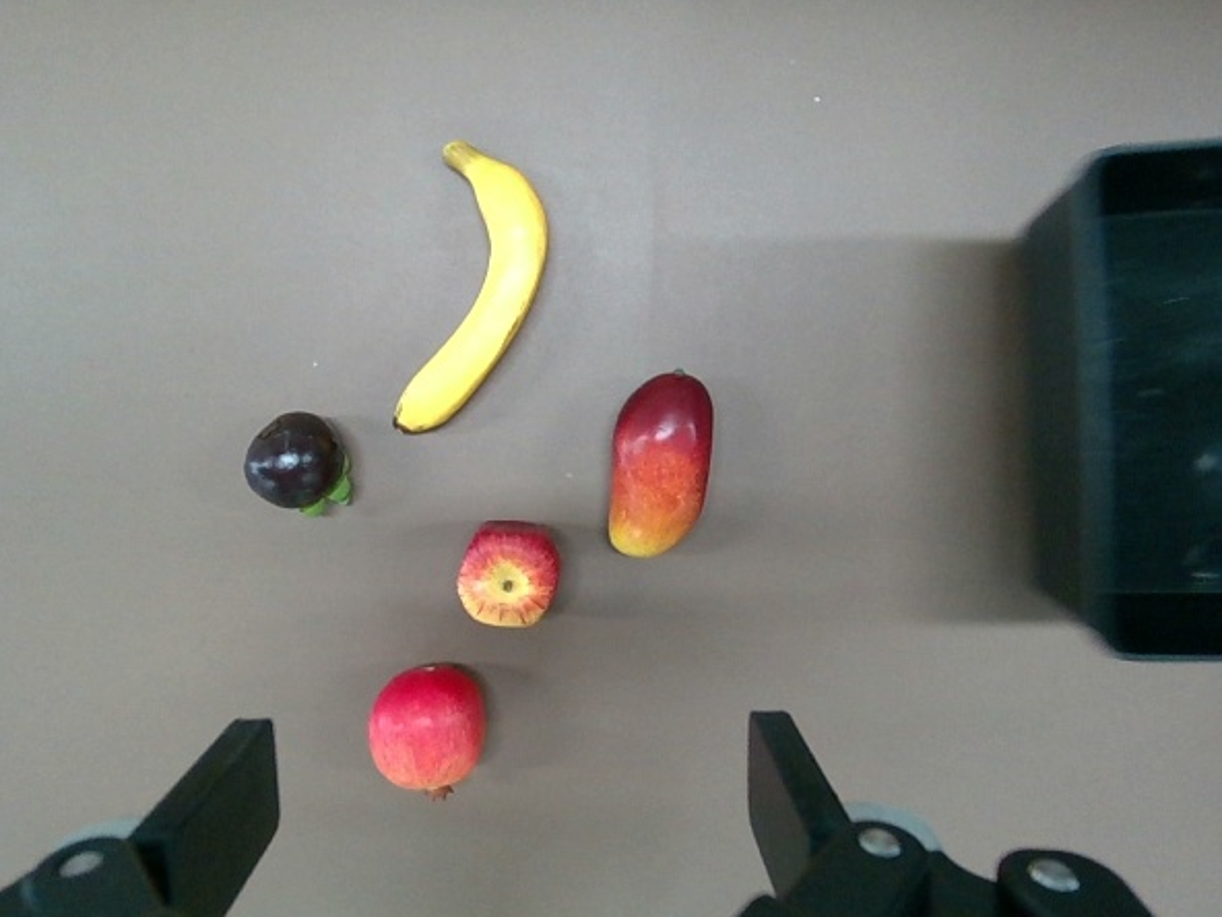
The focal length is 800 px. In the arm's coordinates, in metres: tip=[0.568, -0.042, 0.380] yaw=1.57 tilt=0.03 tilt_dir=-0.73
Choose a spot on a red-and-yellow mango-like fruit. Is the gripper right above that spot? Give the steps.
Red-and-yellow mango-like fruit: pixel (665, 422)
Where the gripper would land: (566, 456)
Gap right in the image ≈ 0.062 m
Gap up in the image ≈ 0.028 m
Image right, in the arm's axes = (cos(yaw), sin(yaw)) = (cos(1.57), sin(1.57)) = (0.001, 1.000)
Image up, in the arm's axes = (-sin(yaw), cos(yaw)) = (-1.000, 0.001)
Move = gap right × image right + gap up × image up = 0.062 × (0.001, 1.000) + 0.028 × (-1.000, 0.001) = (-0.028, 0.062) m
Goal = tip + move = (0.568, -0.042) + (-0.028, 0.062) = (0.540, 0.020) m
Distance to move = √((-0.028)² + 0.062²) = 0.068 m
Lined up (within 0.02 m)? 0.068 ≥ 0.02, so no
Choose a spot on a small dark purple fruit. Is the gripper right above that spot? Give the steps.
Small dark purple fruit: pixel (298, 463)
Where the gripper would land: (566, 456)
Gap right in the image ≈ -0.166 m
Gap up in the image ≈ 0.007 m
Image right, in the arm's axes = (cos(yaw), sin(yaw)) = (cos(1.57), sin(1.57)) = (0.001, 1.000)
Image up, in the arm's axes = (-sin(yaw), cos(yaw)) = (-1.000, 0.001)
Move = gap right × image right + gap up × image up = -0.166 × (0.001, 1.000) + 0.007 × (-1.000, 0.001) = (-0.007, -0.166) m
Goal = tip + move = (0.568, -0.042) + (-0.007, -0.166) = (0.561, -0.208) m
Distance to move = √((-0.007)² + (-0.166)²) = 0.166 m
Lined up (within 0.02 m)? 0.166 ≥ 0.02, so no
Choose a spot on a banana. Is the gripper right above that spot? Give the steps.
Banana: pixel (467, 358)
Where the gripper would land: (566, 456)
Gap right in the image ≈ -0.061 m
Gap up in the image ≈ 0.069 m
Image right, in the arm's axes = (cos(yaw), sin(yaw)) = (cos(1.57), sin(1.57)) = (0.001, 1.000)
Image up, in the arm's axes = (-sin(yaw), cos(yaw)) = (-1.000, 0.001)
Move = gap right × image right + gap up × image up = -0.061 × (0.001, 1.000) + 0.069 × (-1.000, 0.001) = (-0.069, -0.061) m
Goal = tip + move = (0.568, -0.042) + (-0.069, -0.061) = (0.499, -0.103) m
Distance to move = √((-0.069)² + (-0.061)²) = 0.092 m
Lined up (within 0.02 m)? 0.092 ≥ 0.02, so no
